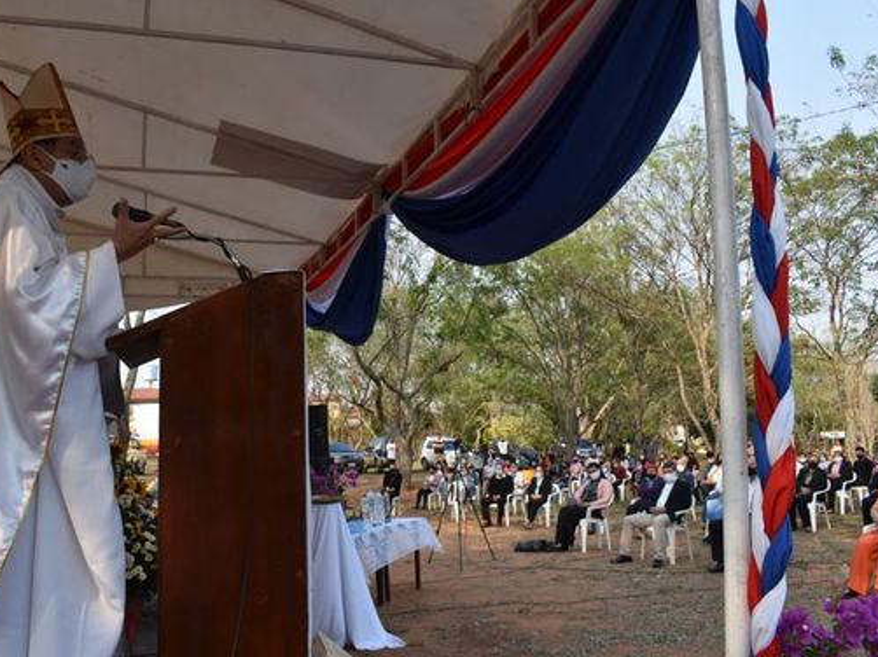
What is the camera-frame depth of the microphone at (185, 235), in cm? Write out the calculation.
Edges: (113, 204), (253, 274)
Real span across the line of sight ≈ 33.4 cm
Span in pixels = √((253 − 113)² + (274 − 204)²) = 157 px
Focal length ≈ 940 px
Distance = focal length × real span / span in pixels = 940 × 33.4 / 157 = 200.0 cm
